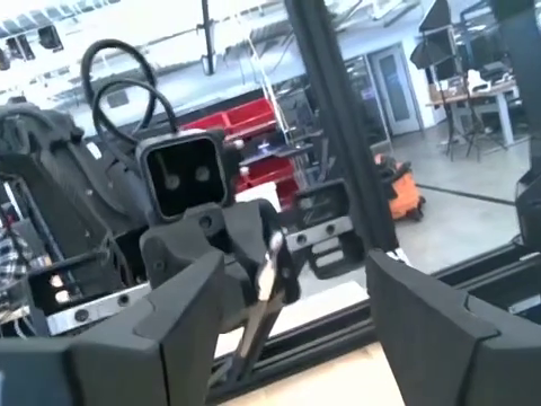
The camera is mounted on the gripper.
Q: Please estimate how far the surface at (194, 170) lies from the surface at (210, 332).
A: roughly 0.135m
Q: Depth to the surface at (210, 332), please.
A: It's about 0.088m away.
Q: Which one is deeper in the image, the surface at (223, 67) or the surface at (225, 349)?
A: The surface at (223, 67) lies farther out.
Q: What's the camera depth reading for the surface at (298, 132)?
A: That's 3.962m.
